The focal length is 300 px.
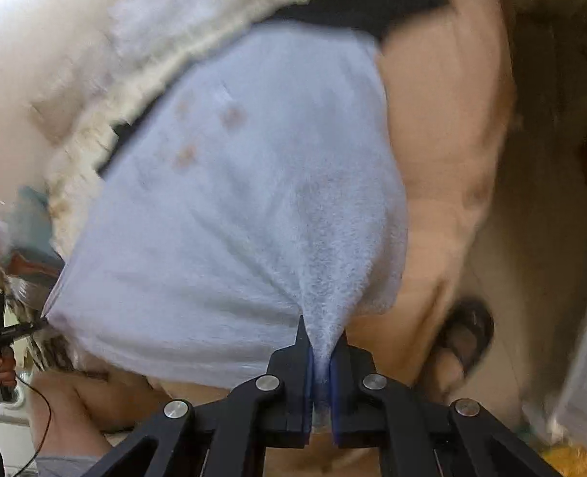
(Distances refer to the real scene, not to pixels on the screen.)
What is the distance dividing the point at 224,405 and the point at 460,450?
62 mm

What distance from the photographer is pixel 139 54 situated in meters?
0.989

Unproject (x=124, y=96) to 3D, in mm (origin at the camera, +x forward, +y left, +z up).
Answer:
(1013, 721, 596)

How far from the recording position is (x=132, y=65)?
3.392 ft

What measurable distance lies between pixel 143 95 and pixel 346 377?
1108 mm

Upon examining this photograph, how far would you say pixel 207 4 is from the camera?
0.719m

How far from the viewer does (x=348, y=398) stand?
2.87 inches

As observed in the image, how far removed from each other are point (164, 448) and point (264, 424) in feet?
0.091

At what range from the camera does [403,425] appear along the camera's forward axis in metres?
0.058

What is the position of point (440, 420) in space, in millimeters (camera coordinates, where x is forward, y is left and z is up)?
(61, -38, -48)

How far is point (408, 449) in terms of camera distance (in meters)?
0.051

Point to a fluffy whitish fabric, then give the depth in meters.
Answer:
(185,48), 0.830 meters

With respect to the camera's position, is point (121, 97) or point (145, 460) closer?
point (145, 460)

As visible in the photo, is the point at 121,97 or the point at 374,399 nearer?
the point at 374,399

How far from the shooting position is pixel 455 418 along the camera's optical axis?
58mm

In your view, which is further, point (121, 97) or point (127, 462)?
point (121, 97)

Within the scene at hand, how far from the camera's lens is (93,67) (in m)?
1.186

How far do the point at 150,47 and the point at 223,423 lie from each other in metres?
1.349
